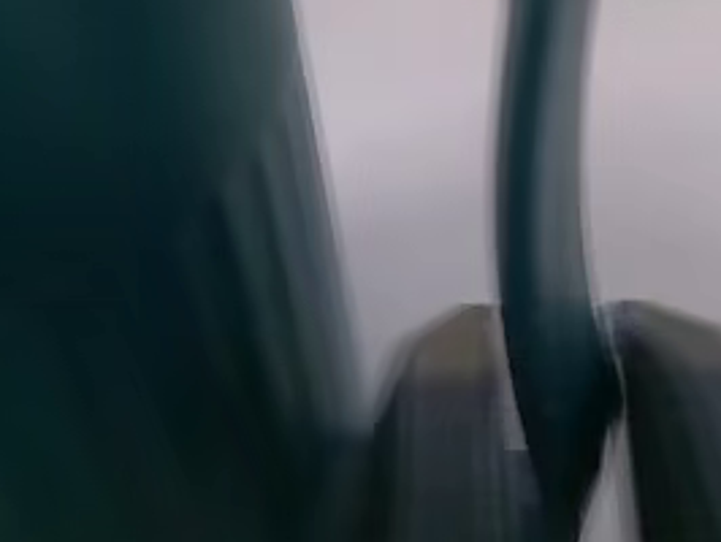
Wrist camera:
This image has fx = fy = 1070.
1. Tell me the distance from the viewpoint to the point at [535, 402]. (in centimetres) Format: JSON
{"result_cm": 8.3}
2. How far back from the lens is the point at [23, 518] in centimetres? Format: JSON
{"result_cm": 8.6}
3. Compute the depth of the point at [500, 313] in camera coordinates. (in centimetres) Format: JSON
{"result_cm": 8.3}
